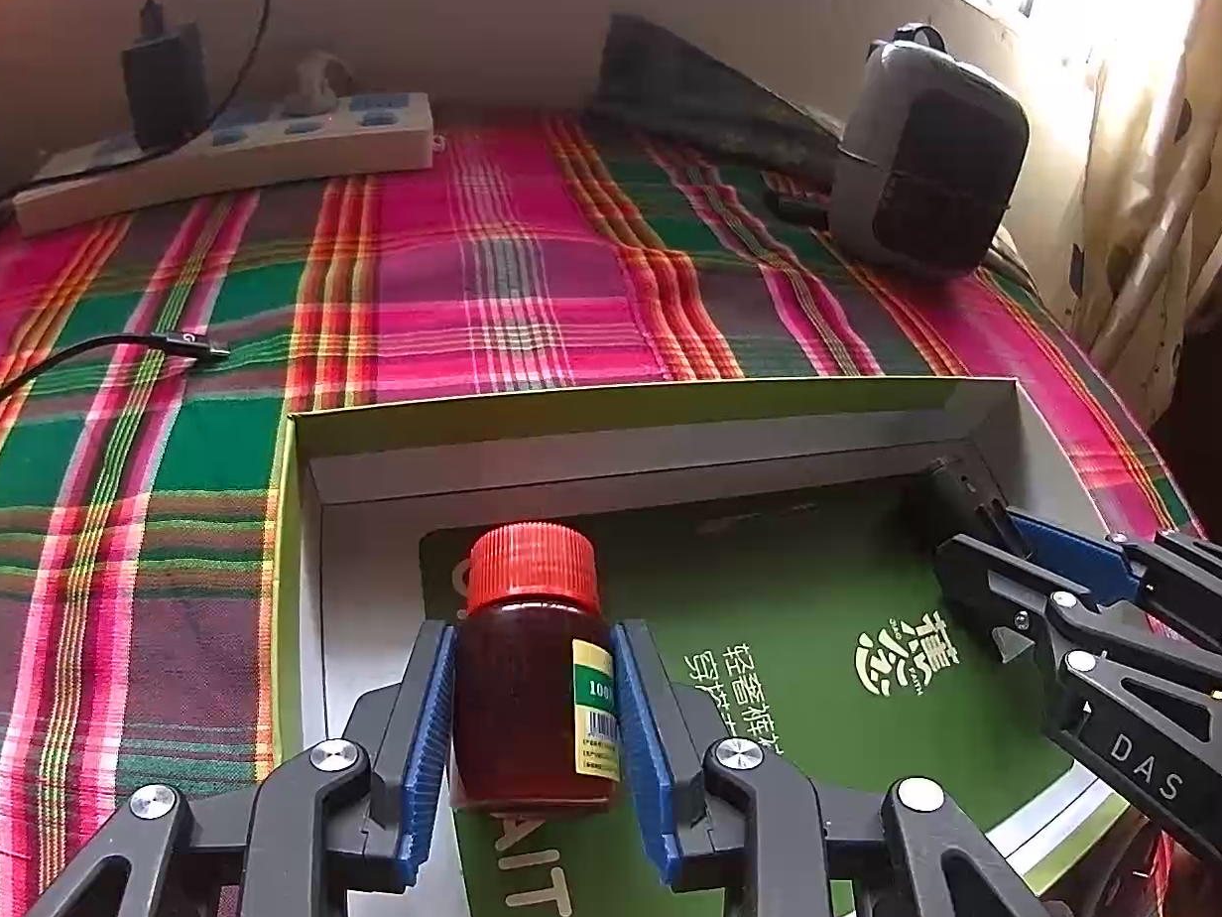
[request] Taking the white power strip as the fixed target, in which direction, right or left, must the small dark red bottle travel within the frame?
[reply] left
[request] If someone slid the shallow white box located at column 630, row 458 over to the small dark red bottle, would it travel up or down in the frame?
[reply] down
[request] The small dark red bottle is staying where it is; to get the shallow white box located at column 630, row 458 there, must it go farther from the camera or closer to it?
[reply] closer
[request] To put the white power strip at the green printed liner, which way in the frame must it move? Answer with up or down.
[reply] down
